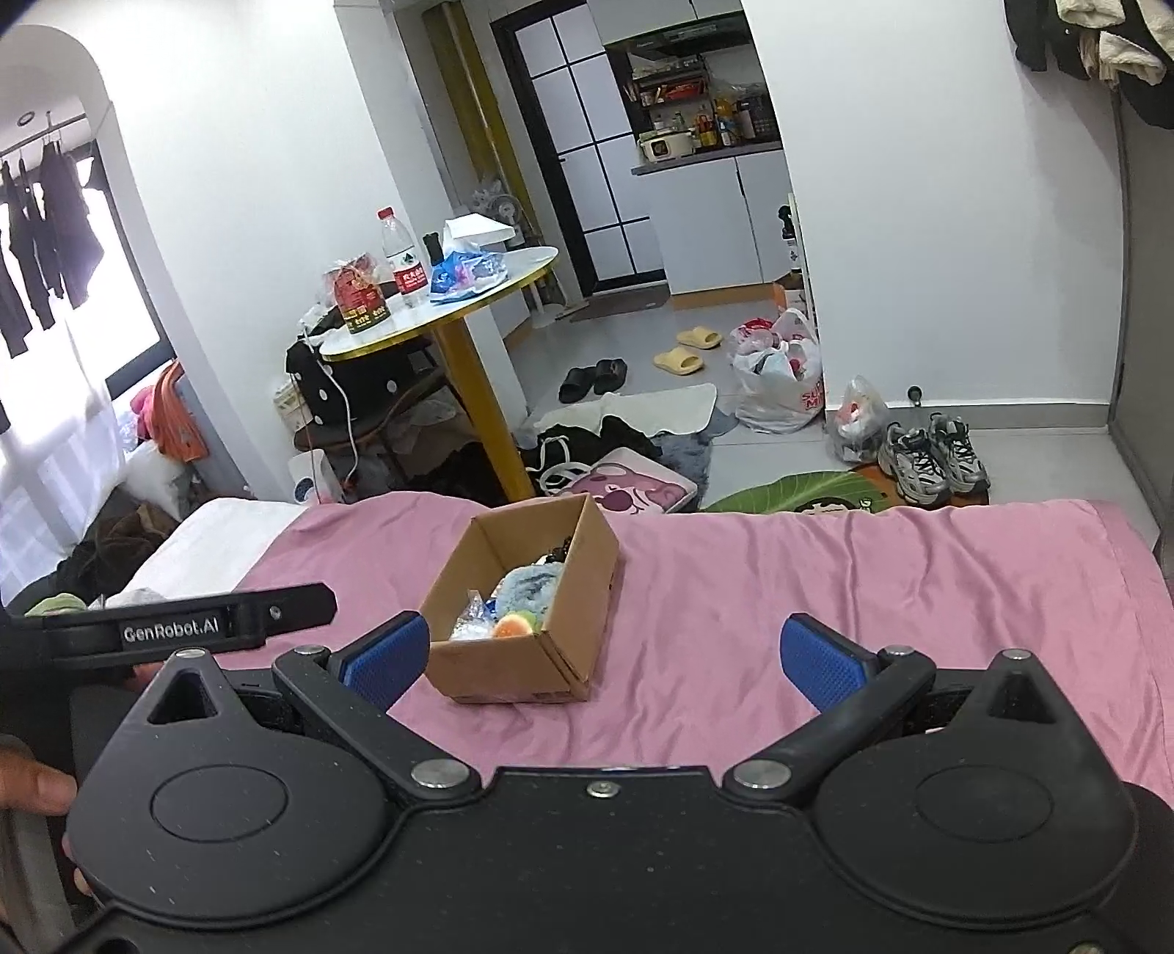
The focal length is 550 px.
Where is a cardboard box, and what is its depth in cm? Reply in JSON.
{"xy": [552, 664], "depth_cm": 41.9}
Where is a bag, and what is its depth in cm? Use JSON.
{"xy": [780, 379], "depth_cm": 137.1}
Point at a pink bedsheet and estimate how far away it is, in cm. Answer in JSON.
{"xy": [1062, 581], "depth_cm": 35.9}
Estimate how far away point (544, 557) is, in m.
0.600
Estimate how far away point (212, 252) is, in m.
1.211
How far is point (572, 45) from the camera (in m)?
2.266
